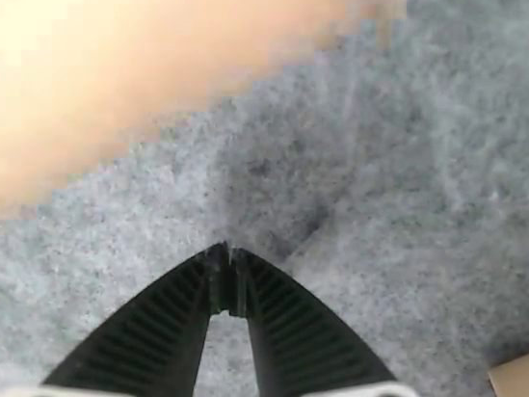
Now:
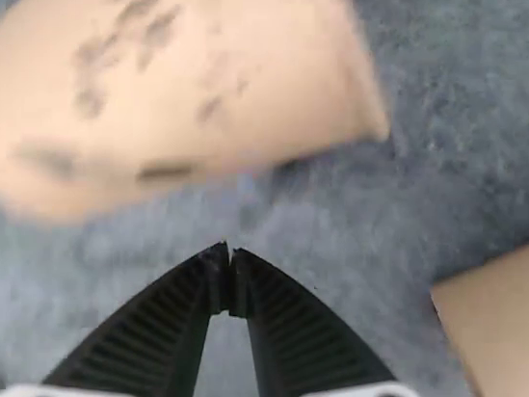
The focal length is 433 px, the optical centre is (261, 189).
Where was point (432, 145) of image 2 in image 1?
[493, 193]
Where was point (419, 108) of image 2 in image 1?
[479, 149]
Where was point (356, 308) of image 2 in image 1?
hidden
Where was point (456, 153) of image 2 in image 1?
[524, 202]
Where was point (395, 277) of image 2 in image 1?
[442, 348]
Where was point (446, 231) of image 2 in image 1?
[507, 296]
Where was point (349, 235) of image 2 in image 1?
[386, 302]
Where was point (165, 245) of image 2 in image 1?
hidden
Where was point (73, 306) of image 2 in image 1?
hidden
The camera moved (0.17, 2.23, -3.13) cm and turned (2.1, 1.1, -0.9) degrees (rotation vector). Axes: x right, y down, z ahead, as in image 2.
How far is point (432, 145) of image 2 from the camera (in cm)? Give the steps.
In image 1: (493, 193)
Lens distortion: small
With the camera's turn undone = (493, 193) rotated by (-2.1, -1.1, 0.9) degrees = (482, 212)
Shift in y = 212 - 145 = 67 px
Pixels from centre = 212 - 189 = 23 px
Depth = (focal length * move down - pixels from centre * move ahead) / shift = (433 * 2.23 - 23 * (-3.13)) / 67 = (965.59 - (-71.99)) / 67 = 1037.58 / 67 = 15.5 cm
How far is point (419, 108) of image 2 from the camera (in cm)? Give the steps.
In image 1: (479, 149)
Lens distortion: small
With the camera's turn undone = (479, 149) rotated by (-2.1, -1.1, 0.9) degrees = (469, 169)
Shift in y = 169 - 108 = 61 px
Pixels from centre = 169 - 189 = -20 px
Depth = (focal length * move down - pixels from centre * move ahead) / shift = (433 * 2.23 - (-20) * (-3.13)) / 61 = (965.59 - 62.6) / 61 = 902.99 / 61 = 14.8 cm
